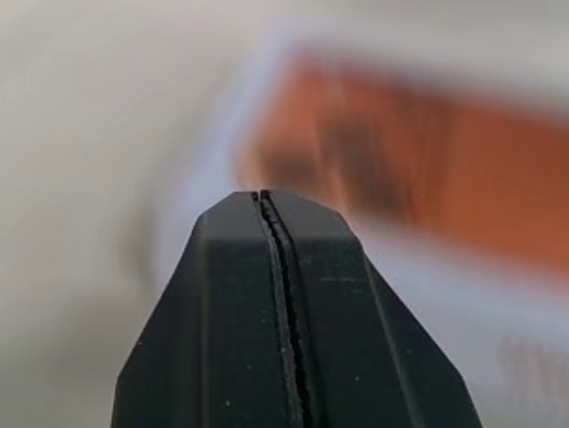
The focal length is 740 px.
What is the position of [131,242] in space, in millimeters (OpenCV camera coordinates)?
(-40, 7, 188)

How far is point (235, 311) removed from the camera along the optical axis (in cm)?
6.7

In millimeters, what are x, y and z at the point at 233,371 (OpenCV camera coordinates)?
(-4, 13, 62)

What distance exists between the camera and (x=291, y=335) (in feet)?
0.217

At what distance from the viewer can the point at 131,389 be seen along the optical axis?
65 mm

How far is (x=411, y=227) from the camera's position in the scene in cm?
17.7

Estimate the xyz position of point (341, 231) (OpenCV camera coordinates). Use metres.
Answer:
(0.006, 0.002, 0.080)

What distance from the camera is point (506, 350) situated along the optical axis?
0.522 feet

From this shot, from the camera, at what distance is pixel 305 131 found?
0.642 feet

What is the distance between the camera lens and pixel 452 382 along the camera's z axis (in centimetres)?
6.8

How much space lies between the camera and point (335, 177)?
184 millimetres

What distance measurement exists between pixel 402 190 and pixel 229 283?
4.80 inches

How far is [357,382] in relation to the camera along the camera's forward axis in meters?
0.063
